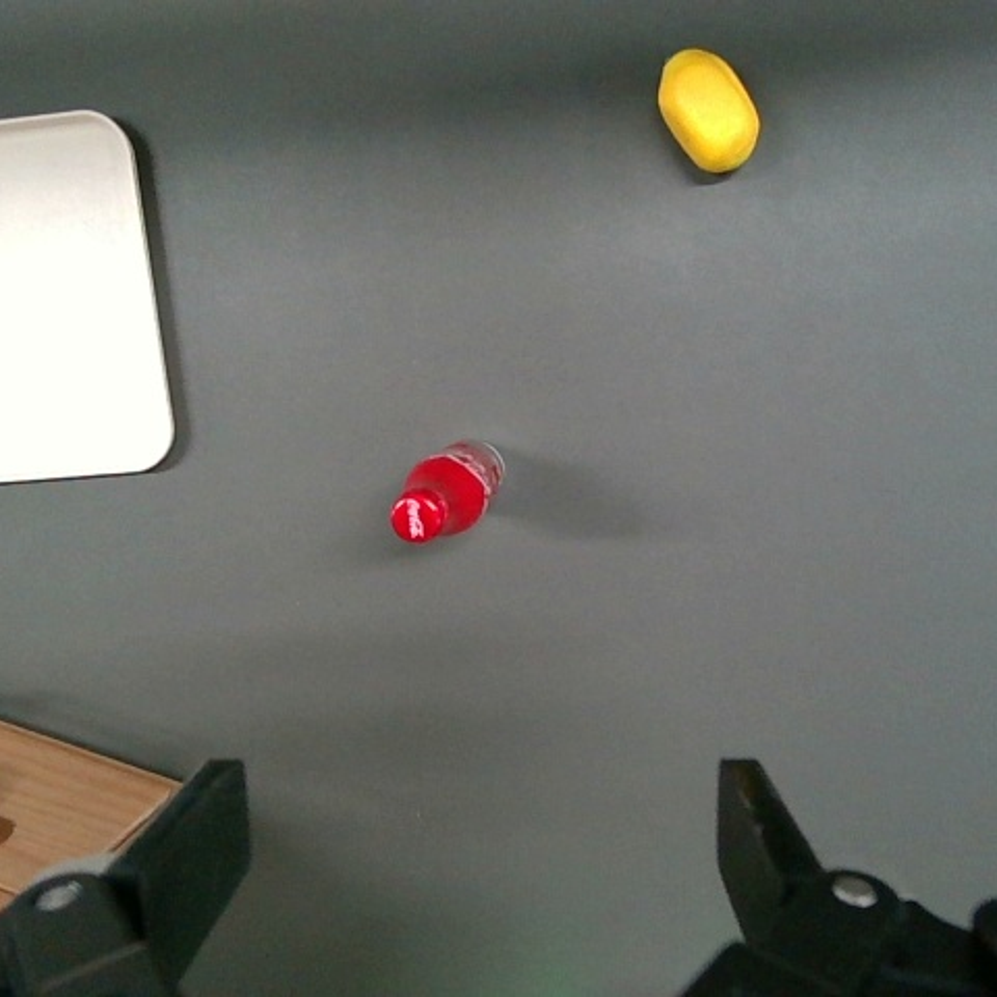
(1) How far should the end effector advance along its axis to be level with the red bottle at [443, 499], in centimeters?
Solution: Looks like 29.0 centimeters.
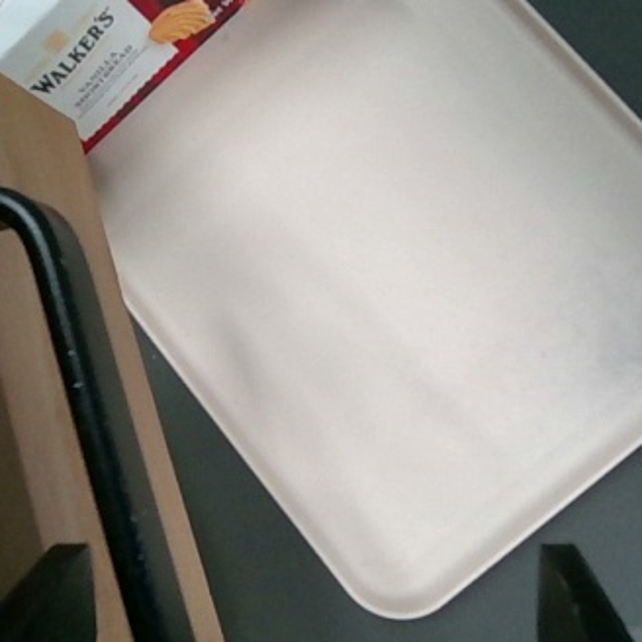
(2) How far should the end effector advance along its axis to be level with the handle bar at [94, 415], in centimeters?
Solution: Looks like 1.4 centimeters.
